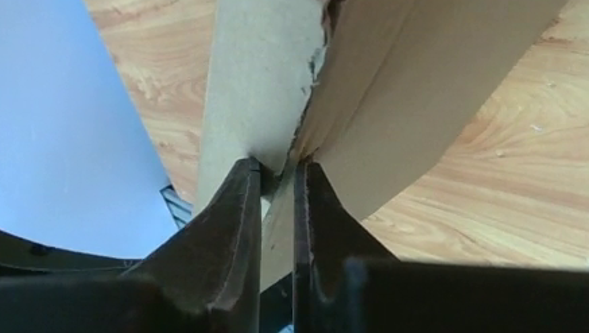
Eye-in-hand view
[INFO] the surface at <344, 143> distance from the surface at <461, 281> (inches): 4.3
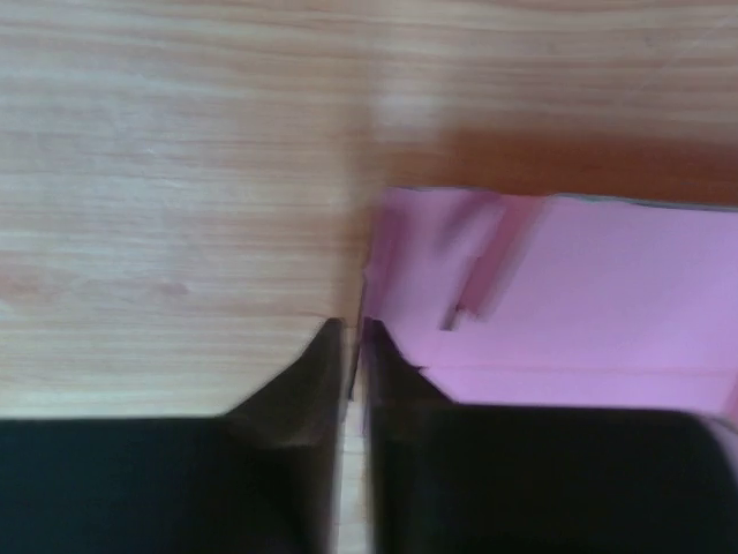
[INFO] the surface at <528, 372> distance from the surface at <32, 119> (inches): 7.1
